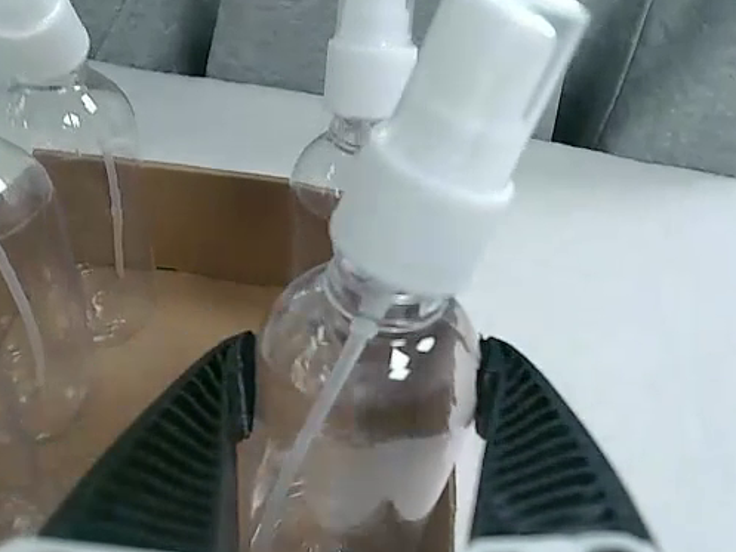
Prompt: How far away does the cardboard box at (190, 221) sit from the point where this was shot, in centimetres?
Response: approx. 27.3 cm

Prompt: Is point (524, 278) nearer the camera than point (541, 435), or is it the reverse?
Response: point (541, 435)

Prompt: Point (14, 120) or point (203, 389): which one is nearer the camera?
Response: point (203, 389)

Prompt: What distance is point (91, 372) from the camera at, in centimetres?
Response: approx. 25.0 cm

